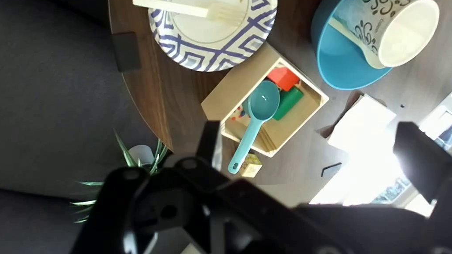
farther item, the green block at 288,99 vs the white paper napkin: The white paper napkin.
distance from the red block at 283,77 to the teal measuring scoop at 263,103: 0.049 m.
